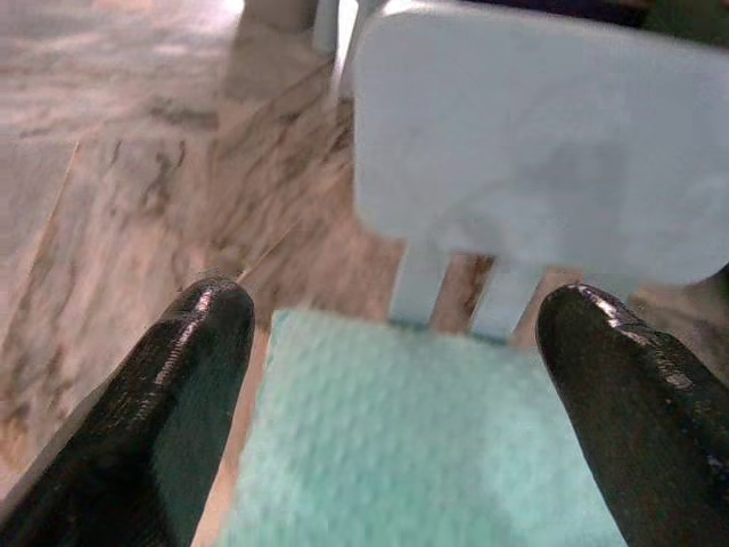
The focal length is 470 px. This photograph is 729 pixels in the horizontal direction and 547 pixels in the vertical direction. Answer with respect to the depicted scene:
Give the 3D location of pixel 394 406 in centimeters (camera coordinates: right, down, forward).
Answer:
(2.0, 11.3, 40.1)

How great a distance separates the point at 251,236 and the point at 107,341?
1.060 feet

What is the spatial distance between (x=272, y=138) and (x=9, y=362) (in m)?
0.690

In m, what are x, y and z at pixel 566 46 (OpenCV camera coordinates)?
(0.122, -0.144, 0.287)

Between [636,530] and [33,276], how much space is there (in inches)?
40.08

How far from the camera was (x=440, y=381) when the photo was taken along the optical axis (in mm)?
421

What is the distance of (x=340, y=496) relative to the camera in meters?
0.365

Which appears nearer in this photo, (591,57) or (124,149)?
(591,57)

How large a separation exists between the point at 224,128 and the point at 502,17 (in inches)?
37.24

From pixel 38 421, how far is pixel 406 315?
2.086 ft

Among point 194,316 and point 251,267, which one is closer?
point 194,316

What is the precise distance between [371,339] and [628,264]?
0.240 m

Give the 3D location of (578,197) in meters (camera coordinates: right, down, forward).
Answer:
(0.162, -0.062, 0.361)

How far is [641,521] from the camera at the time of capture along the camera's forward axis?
7.0cm

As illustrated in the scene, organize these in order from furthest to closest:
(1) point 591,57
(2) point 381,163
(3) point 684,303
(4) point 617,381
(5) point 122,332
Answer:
(3) point 684,303 → (5) point 122,332 → (2) point 381,163 → (1) point 591,57 → (4) point 617,381

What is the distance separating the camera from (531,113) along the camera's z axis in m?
0.317

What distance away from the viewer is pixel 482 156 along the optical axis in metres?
0.343

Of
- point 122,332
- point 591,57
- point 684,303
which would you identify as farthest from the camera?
point 684,303

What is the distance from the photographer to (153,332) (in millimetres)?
76

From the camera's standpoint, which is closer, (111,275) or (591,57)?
(591,57)

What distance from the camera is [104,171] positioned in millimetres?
982

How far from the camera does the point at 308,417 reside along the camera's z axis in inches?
15.46

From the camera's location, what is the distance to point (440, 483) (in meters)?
0.375
